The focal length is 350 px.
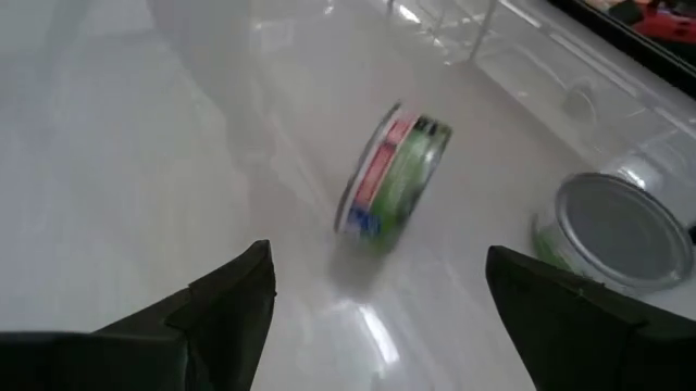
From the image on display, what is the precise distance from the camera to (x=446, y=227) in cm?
24.9

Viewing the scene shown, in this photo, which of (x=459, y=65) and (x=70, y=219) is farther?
(x=459, y=65)

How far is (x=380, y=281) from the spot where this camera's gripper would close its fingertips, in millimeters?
116

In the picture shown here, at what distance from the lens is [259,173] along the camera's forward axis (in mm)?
259

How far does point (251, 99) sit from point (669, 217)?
0.322 meters

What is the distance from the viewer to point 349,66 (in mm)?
350

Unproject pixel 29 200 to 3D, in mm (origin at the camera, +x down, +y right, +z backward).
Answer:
(2, -209, -225)

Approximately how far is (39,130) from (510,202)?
359 mm

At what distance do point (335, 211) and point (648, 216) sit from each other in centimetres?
20.8

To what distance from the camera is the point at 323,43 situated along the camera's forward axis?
370 mm

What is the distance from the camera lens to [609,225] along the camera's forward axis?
222 millimetres

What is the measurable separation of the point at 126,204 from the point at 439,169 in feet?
0.743

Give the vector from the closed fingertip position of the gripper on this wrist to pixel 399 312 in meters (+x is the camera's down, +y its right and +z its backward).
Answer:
(0.050, 0.018, -0.100)

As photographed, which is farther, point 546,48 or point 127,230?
point 546,48

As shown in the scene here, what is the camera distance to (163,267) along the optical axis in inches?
8.24

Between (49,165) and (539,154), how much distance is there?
38.0 centimetres

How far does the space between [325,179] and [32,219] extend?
18.8cm

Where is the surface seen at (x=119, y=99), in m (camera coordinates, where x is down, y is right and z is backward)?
(-0.081, -0.193, -0.288)

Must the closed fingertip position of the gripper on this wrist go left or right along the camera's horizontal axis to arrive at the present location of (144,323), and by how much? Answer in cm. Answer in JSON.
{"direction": "left", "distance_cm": 4.6}

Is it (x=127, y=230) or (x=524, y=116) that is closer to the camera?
(x=127, y=230)

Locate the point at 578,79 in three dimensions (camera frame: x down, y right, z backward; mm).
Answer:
(-130, 249, -384)

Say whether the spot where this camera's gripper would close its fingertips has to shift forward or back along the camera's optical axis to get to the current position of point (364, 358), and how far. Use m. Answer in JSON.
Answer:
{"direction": "forward", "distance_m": 0.083}

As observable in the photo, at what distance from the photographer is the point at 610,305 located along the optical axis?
0.065m

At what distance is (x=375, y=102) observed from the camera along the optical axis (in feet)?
1.053

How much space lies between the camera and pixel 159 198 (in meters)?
0.237

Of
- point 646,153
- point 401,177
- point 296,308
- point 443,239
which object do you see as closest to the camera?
point 401,177

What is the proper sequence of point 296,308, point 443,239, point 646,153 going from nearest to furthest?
1. point 296,308
2. point 443,239
3. point 646,153
